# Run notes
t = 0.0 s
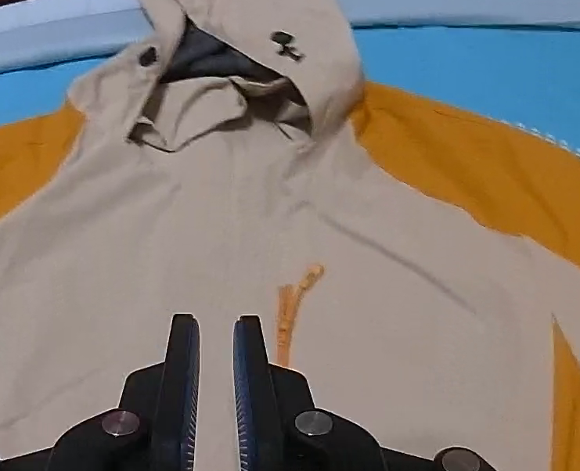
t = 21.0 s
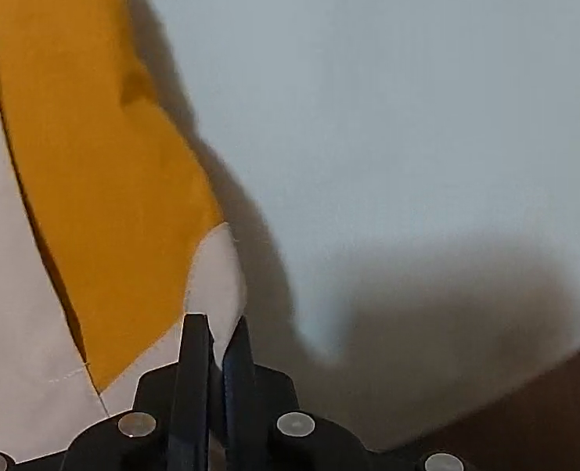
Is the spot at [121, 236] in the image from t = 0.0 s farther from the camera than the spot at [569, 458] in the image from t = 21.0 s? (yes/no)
Yes

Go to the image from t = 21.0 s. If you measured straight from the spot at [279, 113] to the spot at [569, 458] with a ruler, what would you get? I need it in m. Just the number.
0.17

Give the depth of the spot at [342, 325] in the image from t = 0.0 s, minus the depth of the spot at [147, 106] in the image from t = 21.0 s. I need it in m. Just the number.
0.13

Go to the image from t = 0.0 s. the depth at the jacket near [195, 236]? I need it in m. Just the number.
0.32

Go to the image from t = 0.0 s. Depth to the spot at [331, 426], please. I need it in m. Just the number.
0.07

